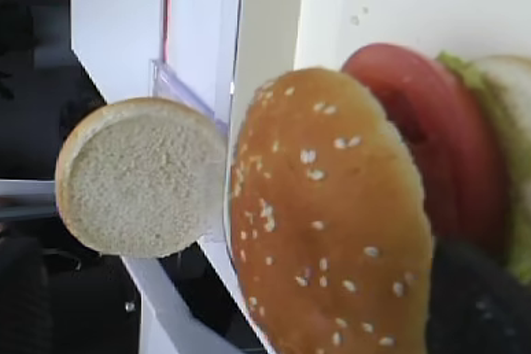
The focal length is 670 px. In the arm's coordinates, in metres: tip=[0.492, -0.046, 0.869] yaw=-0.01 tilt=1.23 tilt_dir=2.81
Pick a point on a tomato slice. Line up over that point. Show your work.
Tomato slice: pixel (427, 140)
Spot straight below the gripper: (416, 268)
Gap right in the image ~ -0.021 m
Gap up in the image ~ 0.023 m
Image right, in the arm's axes = (cos(yaw), sin(yaw)) = (cos(-0.01), sin(-0.01)) = (1.000, -0.010)
Image up, in the arm's axes = (-sin(yaw), cos(yaw)) = (0.010, 1.000)
Move = gap right * image right + gap up * image up = -0.021 * (1.000, -0.010) + 0.023 * (0.010, 1.000) = (-0.021, 0.023) m
Target = tip + move = (0.492, -0.046) + (-0.021, 0.023) = (0.471, -0.023) m
Length of the move = sqrt((-0.021)**2 + 0.023**2) = 0.031 m
Lined up to begin with (within 0.02 m)? 0.031 >= 0.02, so no
